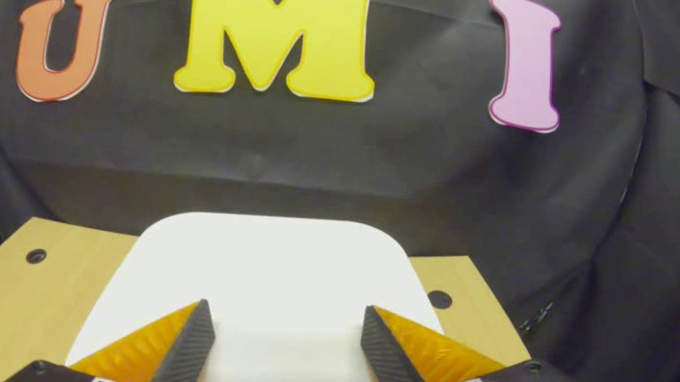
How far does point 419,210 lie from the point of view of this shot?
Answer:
58.3cm
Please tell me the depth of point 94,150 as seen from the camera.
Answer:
47.3cm
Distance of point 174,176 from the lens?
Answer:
51.8cm
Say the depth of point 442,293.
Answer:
53.4cm
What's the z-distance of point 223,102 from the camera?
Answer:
46.8cm
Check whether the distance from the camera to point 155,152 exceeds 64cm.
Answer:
no
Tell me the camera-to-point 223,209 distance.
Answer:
55.8cm
